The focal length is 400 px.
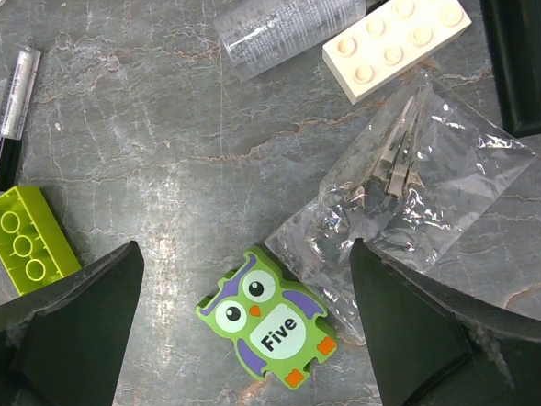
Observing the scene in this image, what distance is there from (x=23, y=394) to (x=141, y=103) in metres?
0.192

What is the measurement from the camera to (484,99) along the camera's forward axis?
0.695 feet

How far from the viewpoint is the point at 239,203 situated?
0.228m

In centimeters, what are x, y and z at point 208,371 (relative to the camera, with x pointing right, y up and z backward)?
(-3.7, -10.1, -23.5)

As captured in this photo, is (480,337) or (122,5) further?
(122,5)

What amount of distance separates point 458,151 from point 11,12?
0.913ft

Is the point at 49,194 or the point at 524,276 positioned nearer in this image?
the point at 524,276

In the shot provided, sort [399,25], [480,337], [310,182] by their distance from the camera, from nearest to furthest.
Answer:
[480,337]
[399,25]
[310,182]

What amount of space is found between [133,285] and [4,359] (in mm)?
72

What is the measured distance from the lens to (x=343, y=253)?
216mm

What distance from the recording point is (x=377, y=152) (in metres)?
0.217

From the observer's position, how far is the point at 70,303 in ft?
0.285

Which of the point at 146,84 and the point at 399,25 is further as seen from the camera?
the point at 146,84

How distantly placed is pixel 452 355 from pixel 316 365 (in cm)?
16.4

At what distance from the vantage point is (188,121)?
0.230m

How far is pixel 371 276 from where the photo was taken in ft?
0.413

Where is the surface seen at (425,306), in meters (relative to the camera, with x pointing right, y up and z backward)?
(0.034, -0.023, -0.088)

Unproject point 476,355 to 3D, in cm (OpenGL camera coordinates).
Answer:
(3.5, -2.6, -6.9)

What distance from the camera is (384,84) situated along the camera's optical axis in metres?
0.217

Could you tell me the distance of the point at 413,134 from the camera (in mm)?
214

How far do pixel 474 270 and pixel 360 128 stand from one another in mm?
97

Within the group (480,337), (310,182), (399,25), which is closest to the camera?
(480,337)

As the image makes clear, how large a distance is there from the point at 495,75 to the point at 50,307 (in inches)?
8.87
